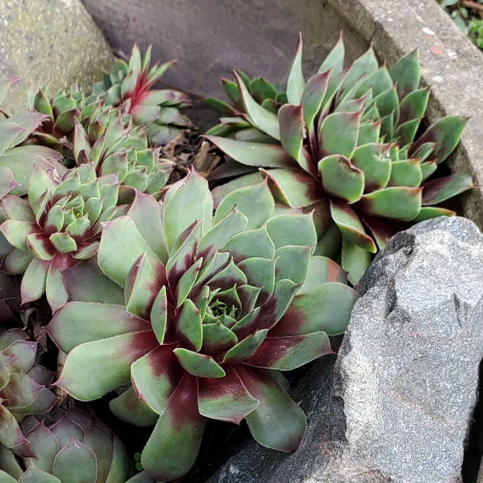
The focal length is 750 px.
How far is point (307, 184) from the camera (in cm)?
37.6
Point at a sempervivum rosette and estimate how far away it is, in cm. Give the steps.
Position in the image: (202, 318)
Edge pixels: (80, 399), (313, 242)
Size in pixels = √((313 − 80)² + (399 − 242)²) = 281 px
Actual size ≈ 11.1 cm
Depth = focal length × actual size / size in pixels = 750 × 11.1 / 281 = 29.6 cm
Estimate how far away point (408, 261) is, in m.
0.304
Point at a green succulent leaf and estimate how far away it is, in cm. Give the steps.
Position in the image: (176, 435)
Edge pixels: (160, 479), (195, 378)
Size in pixels = √((195 − 160)² + (479 − 378)²) = 107 px
Actual size ≈ 4.2 cm
Depth = focal length × actual size / size in pixels = 750 × 4.2 / 107 = 29.4 cm
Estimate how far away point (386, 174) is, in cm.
35.9
